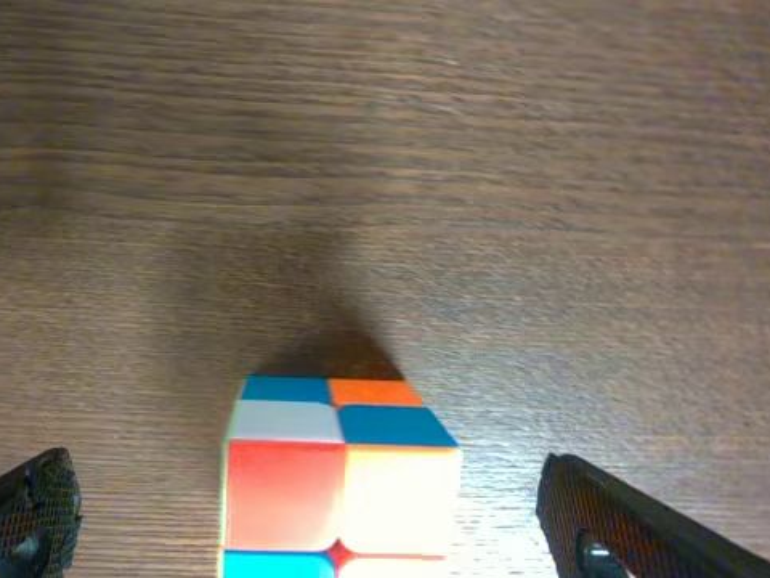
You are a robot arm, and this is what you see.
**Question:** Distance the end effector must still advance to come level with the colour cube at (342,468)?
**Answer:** 11 mm

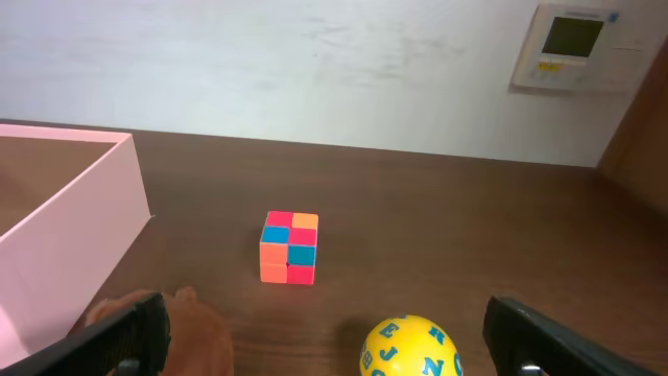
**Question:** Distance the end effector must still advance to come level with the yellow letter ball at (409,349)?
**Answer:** 75 mm

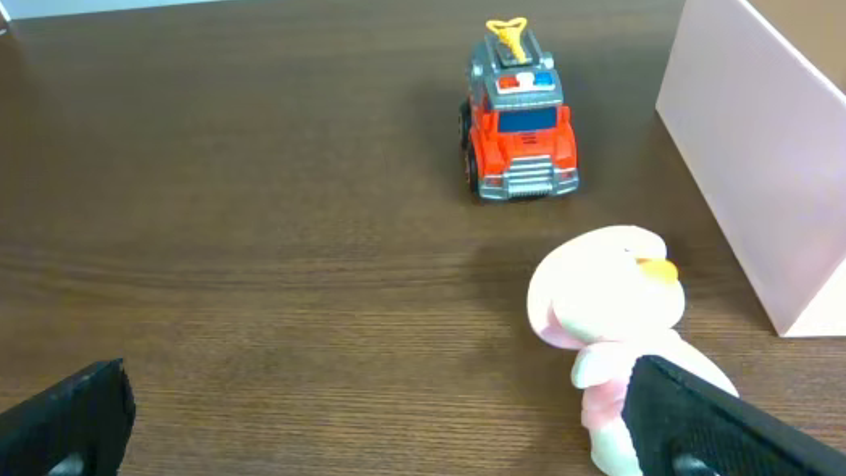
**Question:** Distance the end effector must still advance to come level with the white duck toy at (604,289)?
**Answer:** 106 mm

